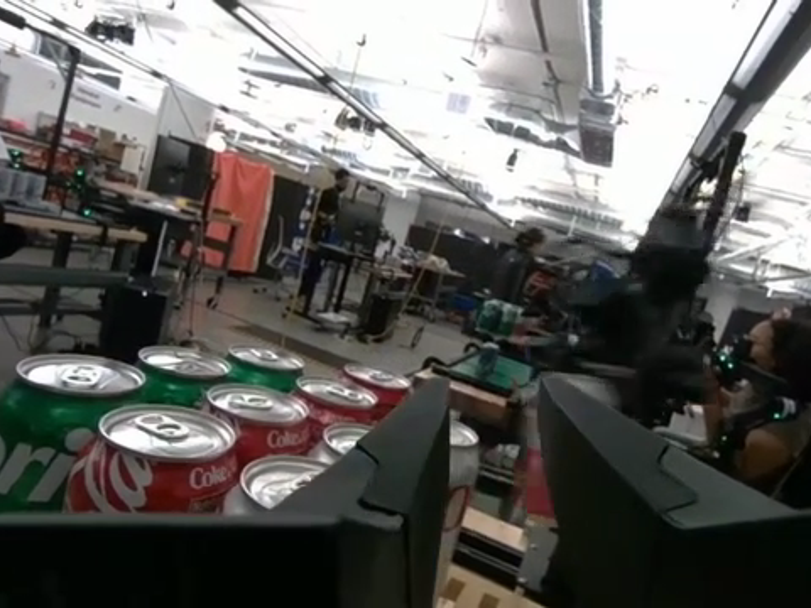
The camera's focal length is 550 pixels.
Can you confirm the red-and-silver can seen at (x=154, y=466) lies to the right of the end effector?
nope
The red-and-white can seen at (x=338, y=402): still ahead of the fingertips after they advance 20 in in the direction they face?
nope
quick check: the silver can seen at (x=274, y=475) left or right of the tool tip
Left, judging by the image.
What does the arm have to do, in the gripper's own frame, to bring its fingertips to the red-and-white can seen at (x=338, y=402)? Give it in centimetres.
Measured from the fingertips in the gripper frame, the red-and-white can seen at (x=338, y=402) lies 7.9 cm left, 11.5 cm down and 20.2 cm forward.
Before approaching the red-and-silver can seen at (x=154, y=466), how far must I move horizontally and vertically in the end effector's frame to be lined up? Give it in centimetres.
It's 12.4 cm left and 7.4 cm down in the gripper's frame.
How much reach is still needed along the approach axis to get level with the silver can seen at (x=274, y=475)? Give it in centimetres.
8.7 cm in the pointing direction.
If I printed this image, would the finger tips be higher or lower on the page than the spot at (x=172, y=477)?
In the image, the finger tips appear higher than the spot at (x=172, y=477).
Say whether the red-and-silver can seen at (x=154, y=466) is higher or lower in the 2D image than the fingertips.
The red-and-silver can seen at (x=154, y=466) is lower in the 2D image.
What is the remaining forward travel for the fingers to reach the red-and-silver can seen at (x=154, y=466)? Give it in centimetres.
That'd be 7.9 cm.
